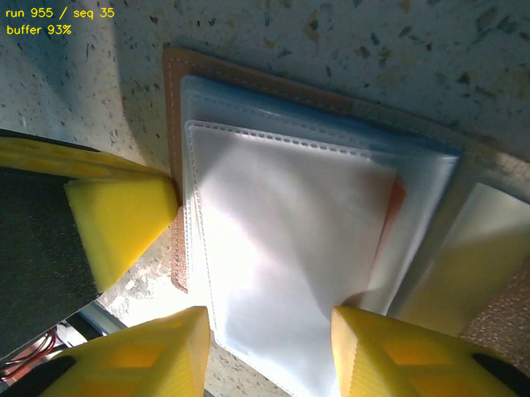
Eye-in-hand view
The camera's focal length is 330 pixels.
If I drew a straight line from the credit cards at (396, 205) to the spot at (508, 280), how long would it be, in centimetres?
approximately 3.1 cm
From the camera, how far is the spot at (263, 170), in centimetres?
approximately 8.3 cm
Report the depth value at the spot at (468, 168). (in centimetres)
approximately 6.7 cm
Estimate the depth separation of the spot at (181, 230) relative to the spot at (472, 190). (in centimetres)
approximately 6.2 cm
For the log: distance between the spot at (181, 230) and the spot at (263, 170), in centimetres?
approximately 6.1 cm
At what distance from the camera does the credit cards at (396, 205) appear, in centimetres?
approximately 7.0 cm
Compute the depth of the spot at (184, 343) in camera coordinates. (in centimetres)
approximately 7.0 cm
